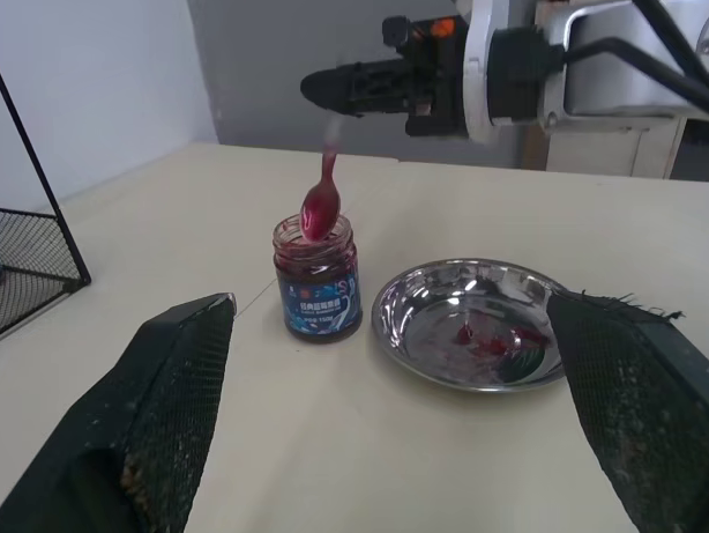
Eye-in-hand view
Seen from the camera, of the open jam jar located at (318, 276) and the spot at (640, 475) the further one is the open jam jar located at (318, 276).
The photo places the spot at (510, 430) at a depth of 0.250 metres.
The distance of the open jam jar located at (318, 276) from the spot at (510, 430) is about 0.144 metres.
Relative to the camera, the spot at (133, 170) sits at a depth of 0.714 metres.
From the viewpoint of this photo, the spot at (432, 461) is 0.238 metres away.
In this image, the depth of the spot at (73, 409) is roughly 0.061 metres.
The spot at (53, 271) is at a depth of 0.441 metres.
As the crow flies, the spot at (198, 310) to the spot at (53, 271) is 0.445 metres.
